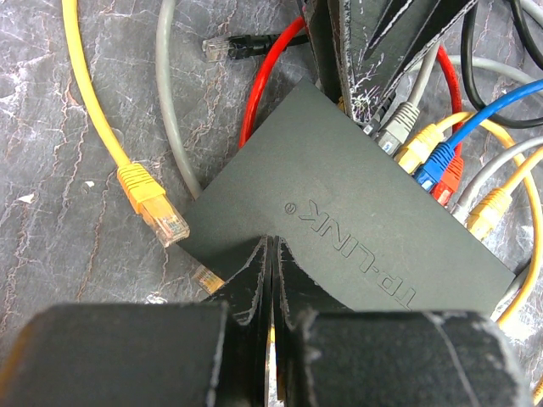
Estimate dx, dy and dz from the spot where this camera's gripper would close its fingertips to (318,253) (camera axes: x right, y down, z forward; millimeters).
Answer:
(22, 4, 9)

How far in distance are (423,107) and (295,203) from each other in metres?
0.124

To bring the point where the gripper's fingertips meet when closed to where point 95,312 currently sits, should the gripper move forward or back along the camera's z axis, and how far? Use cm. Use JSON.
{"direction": "back", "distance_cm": 11.6}

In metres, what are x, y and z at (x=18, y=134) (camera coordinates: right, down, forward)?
(-0.126, -0.034, 0.160)

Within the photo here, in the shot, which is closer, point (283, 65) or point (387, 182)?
point (387, 182)

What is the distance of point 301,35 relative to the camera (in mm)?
190

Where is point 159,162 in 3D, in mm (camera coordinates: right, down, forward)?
(-62, -23, 177)

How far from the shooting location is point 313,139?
160 millimetres

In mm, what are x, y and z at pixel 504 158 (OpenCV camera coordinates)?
(145, -29, 209)

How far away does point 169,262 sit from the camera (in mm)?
178

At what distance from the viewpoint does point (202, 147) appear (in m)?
0.182

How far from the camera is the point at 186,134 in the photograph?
180 millimetres

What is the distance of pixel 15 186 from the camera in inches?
6.29

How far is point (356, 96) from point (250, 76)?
0.066 meters

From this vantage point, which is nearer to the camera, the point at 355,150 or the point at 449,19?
the point at 449,19

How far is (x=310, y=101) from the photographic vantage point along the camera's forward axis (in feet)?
0.525

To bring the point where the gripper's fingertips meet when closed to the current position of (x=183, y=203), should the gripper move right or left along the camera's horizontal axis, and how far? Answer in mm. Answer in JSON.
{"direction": "left", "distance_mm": 48}

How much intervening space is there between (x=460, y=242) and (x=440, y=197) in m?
0.027

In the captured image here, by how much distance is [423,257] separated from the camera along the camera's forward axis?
0.173 meters

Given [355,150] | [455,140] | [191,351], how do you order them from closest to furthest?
[191,351]
[355,150]
[455,140]

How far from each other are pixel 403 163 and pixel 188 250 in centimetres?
12.1

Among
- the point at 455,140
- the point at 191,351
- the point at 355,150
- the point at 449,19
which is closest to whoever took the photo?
the point at 191,351

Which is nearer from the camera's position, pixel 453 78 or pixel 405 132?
pixel 405 132

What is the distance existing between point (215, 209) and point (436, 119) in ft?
0.535

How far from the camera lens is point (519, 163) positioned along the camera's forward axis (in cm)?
22.7

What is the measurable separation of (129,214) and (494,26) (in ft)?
0.894

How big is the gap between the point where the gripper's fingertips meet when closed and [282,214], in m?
0.016
